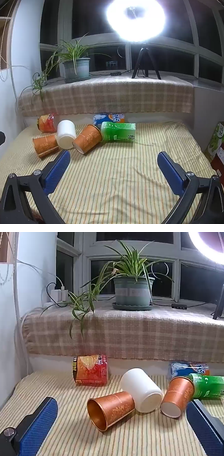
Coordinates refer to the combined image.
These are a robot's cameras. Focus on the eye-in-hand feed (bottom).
point (32, 284) range from camera: 0.536 m.
point (91, 361)/point (176, 248) farther from lens: Point (176, 248).
point (117, 381) z distance from camera: 0.464 m.
